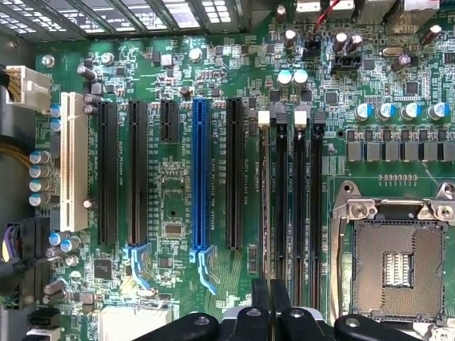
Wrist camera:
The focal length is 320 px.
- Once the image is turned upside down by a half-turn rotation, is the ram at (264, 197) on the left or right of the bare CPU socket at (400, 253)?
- right
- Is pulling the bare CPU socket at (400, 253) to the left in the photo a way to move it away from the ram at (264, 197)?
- no
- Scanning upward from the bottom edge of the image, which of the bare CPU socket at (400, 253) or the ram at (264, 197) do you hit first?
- the bare CPU socket
